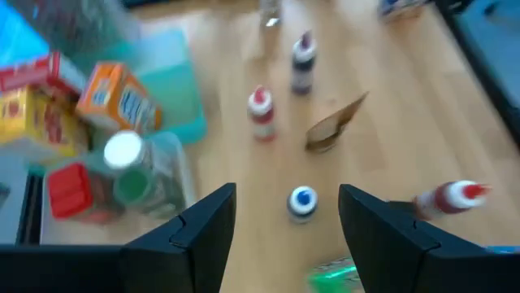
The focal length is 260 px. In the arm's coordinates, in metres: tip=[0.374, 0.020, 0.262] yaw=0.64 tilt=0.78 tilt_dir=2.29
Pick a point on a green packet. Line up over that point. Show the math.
Green packet: pixel (333, 277)
Spot straight below the gripper: (287, 246)
Error right in the image ~ 0.039 m
Error up in the image ~ -0.035 m
Image right, in the arm's axes = (cos(yaw), sin(yaw)) = (cos(0.64), sin(0.64)) = (0.802, 0.597)
Image up, in the arm's axes = (-sin(yaw), cos(yaw)) = (-0.597, 0.802)
Move = error right * image right + error up * image up = 0.039 * (0.802, 0.597) + (-0.035) * (-0.597, 0.802) = (0.052, -0.005) m
Target = tip + move = (0.374, 0.020) + (0.052, -0.005) = (0.426, 0.015) m
Distance to move = sqrt(0.052**2 + (-0.005)**2) = 0.052 m
Lined up already (within 0.02 m)? 0.052 >= 0.02, so no
